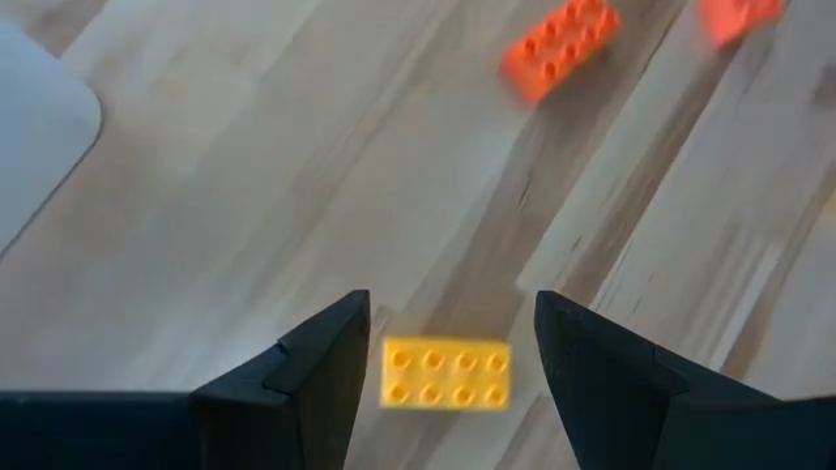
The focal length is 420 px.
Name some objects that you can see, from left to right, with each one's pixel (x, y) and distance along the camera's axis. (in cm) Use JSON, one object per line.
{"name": "yellow toy brick", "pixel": [418, 372], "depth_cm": 20.6}
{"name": "orange toy brick", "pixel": [580, 29], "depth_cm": 22.9}

